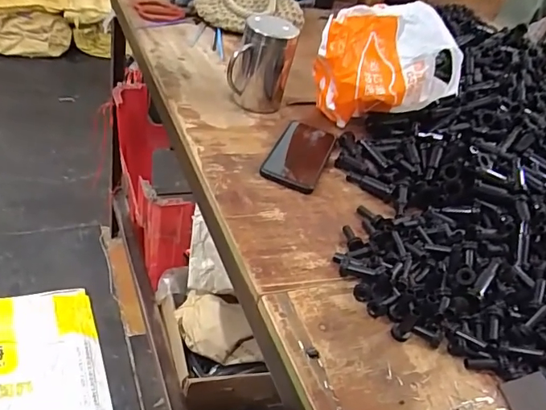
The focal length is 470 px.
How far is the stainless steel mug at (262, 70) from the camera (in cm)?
70.7
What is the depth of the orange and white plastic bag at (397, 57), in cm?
70.0
